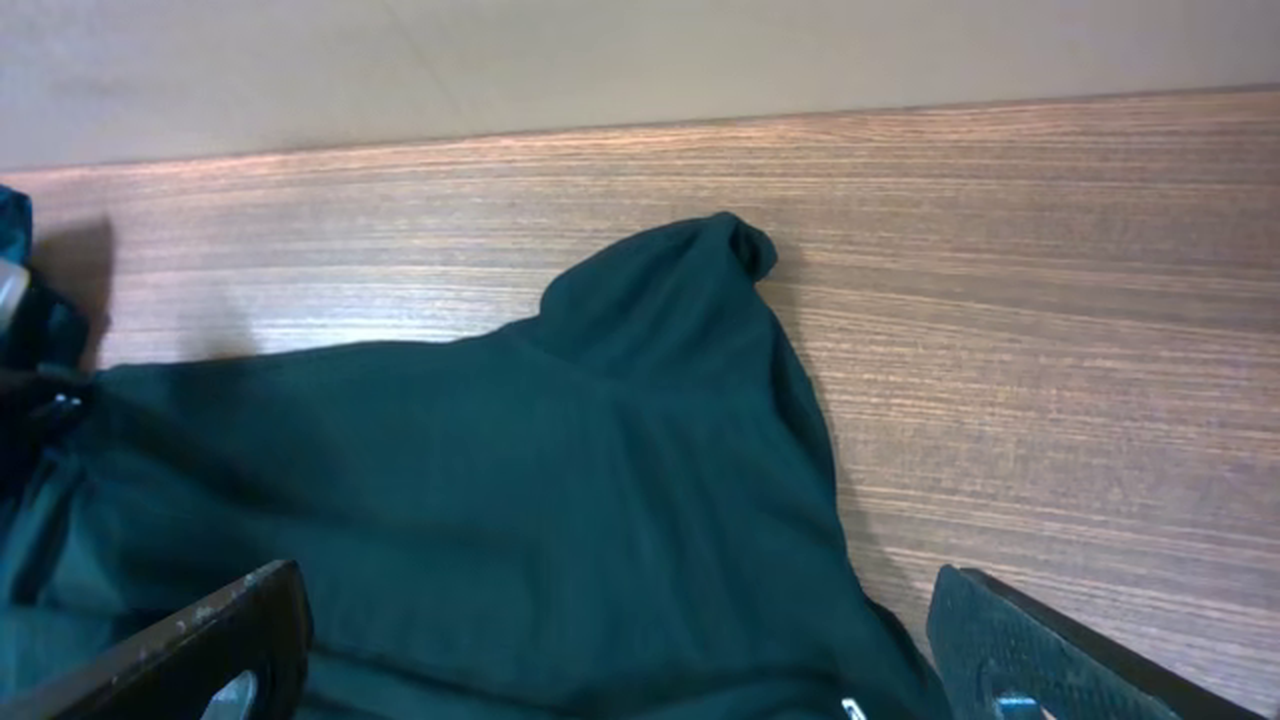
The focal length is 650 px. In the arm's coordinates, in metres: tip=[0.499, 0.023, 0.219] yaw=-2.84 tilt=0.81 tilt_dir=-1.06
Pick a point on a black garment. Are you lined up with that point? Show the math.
Black garment: pixel (541, 491)
Spot straight below the gripper: (736, 599)
Gap right in the image ≈ -0.101 m
Gap up in the image ≈ 0.055 m
Image right, in the arm's axes = (cos(yaw), sin(yaw)) = (cos(-2.84), sin(-2.84)) = (-0.955, -0.297)
Image up, in the arm's axes = (-sin(yaw), cos(yaw)) = (0.297, -0.955)
Move = gap right × image right + gap up × image up = -0.101 × (-0.955, -0.297) + 0.055 × (0.297, -0.955) = (0.113, -0.023) m
Goal = tip + move = (0.499, 0.023) + (0.113, -0.023) = (0.612, 0.000) m
Distance to move = √(0.113² + (-0.023)²) = 0.115 m
Lined up (within 0.02 m)? 0.115 ≥ 0.02, so no
